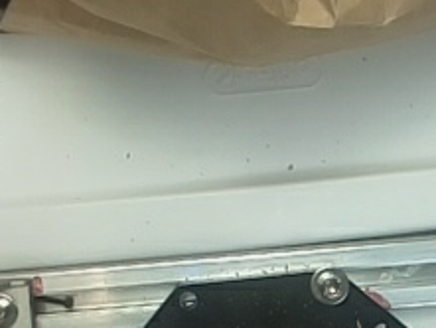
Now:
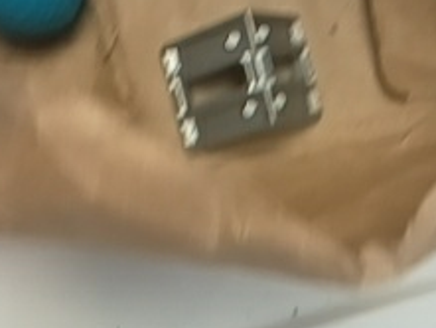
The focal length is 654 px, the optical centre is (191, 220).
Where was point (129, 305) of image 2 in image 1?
[143, 131]
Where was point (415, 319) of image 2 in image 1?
[402, 191]
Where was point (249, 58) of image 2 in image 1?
out of view
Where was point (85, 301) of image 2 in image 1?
[106, 122]
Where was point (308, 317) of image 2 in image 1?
[302, 170]
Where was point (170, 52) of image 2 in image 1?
out of view
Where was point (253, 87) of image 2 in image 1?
out of view
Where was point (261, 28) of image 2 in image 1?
out of view
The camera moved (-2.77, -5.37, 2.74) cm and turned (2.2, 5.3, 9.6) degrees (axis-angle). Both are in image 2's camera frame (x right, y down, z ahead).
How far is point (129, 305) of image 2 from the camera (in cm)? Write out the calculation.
In image 1: (143, 131)
Lens distortion: small
Without the rotation = (143, 131) rotated by (-2.2, -5.3, -9.6) degrees = (70, 170)
Shift in y = 170 − 305 = -135 px
Pixels from centre = 170 − 220 = -50 px
Depth = (focal length × move down − pixels from centre × move ahead) / shift = (654 × (-5.37) − (-50) × 2.74) / (-135) = (-3511.98 − (-137)) / (-135) = -3374.98 / (-135) = 25.0 cm
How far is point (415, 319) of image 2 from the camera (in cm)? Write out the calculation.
In image 1: (402, 191)
Lens distortion: small
Without the rotation = (402, 191) rotated by (-2.2, -5.3, -9.6) degrees = (331, 188)
Shift in y = 188 − 319 = -131 px
Pixels from centre = 188 − 220 = -32 px
Depth = (focal length × move down − pixels from centre × move ahead) / shift = (654 × (-5.37) − (-32) × 2.74) / (-131) = (-3511.98 − (-87.68)) / (-131) = -3424.3 / (-131) = 26.1 cm
